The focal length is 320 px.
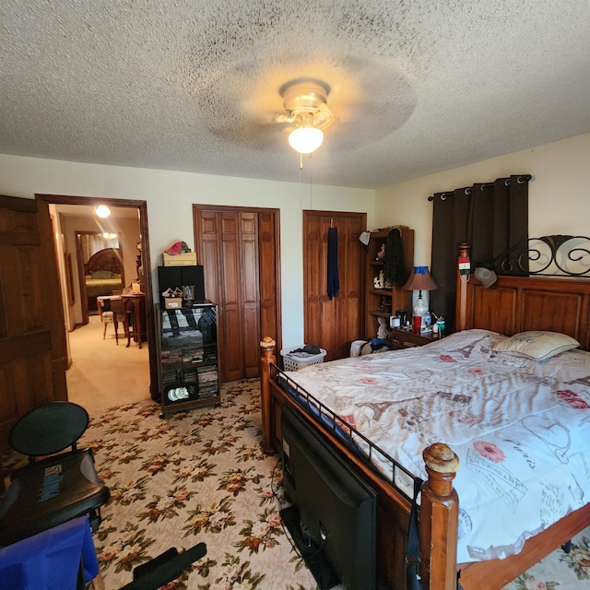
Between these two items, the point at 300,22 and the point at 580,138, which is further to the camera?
the point at 580,138

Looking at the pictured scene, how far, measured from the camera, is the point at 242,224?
4.02 m

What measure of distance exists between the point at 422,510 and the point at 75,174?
3778mm

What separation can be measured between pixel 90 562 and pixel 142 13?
2.06 m

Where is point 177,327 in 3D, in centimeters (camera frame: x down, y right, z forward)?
(34, -122, 334)

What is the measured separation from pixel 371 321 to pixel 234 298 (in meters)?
2.03

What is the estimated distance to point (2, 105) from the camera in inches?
76.2

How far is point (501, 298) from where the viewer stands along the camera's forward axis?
3.05 m

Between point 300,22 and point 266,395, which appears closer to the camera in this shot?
point 300,22

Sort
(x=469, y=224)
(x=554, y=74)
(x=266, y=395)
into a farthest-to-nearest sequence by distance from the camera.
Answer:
(x=469, y=224), (x=266, y=395), (x=554, y=74)

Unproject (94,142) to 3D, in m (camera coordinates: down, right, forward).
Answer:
(-1.22, -1.61, 2.58)

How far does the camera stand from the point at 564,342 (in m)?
2.43

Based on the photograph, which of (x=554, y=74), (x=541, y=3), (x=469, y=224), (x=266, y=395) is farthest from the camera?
(x=469, y=224)

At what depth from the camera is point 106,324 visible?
668 cm

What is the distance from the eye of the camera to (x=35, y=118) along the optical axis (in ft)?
6.97

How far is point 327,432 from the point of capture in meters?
1.80

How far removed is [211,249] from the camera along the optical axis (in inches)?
153

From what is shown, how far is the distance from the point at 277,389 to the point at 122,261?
6.80 m

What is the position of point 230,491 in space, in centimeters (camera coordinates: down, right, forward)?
(135, -44, 220)

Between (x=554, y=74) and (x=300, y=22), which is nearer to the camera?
(x=300, y=22)

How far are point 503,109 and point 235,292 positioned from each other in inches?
124

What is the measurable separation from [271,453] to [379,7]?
9.18ft

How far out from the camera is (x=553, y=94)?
192 cm
